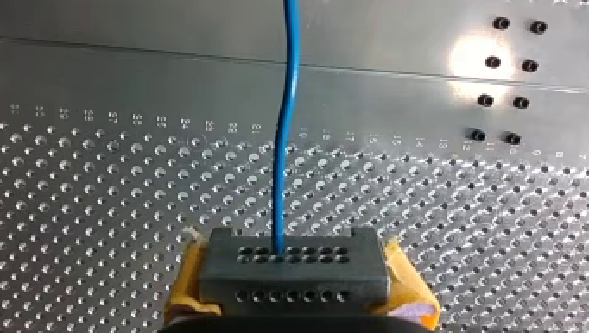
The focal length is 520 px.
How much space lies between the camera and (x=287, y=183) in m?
0.45

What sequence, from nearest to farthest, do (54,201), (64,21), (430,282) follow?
1. (64,21)
2. (54,201)
3. (430,282)

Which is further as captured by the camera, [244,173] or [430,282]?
[430,282]

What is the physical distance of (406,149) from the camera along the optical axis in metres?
0.45

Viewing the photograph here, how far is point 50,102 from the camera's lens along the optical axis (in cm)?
43.0

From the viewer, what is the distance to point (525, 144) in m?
0.45

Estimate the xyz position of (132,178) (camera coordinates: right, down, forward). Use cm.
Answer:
(-14.1, 1.1, 44.9)

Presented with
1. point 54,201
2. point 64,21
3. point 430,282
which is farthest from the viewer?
point 430,282

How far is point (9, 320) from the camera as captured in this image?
48.9cm

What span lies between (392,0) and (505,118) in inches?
5.37

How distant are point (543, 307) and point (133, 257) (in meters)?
0.39

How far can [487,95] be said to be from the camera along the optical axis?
433mm

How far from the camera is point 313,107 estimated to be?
1.432 feet

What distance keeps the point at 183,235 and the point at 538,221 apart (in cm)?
31.7

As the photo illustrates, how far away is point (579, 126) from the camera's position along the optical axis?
0.45m

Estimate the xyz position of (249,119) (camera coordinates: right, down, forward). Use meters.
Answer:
(-0.038, -0.039, 0.438)

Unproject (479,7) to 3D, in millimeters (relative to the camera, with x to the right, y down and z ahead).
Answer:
(145, -124, 418)

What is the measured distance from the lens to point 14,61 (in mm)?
420

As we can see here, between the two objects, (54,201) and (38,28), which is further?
(54,201)

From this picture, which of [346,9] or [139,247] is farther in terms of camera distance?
[139,247]

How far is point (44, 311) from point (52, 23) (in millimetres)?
263

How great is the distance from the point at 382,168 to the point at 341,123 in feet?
0.18

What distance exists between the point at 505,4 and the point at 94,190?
373mm
